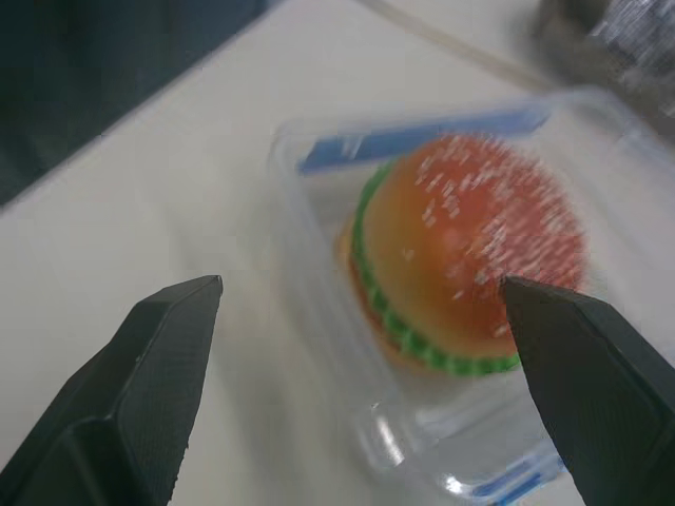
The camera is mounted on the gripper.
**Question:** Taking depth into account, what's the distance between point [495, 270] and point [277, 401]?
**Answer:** 8.7 centimetres

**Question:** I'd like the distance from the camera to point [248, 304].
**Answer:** 16.4 centimetres

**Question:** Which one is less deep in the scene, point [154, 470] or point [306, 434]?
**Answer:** point [154, 470]

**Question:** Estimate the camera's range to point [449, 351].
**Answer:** 13.0 centimetres

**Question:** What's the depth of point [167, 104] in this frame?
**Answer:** 22.0 centimetres

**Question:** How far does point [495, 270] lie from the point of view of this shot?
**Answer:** 11.8 centimetres

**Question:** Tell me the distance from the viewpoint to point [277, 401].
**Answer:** 14.9 centimetres

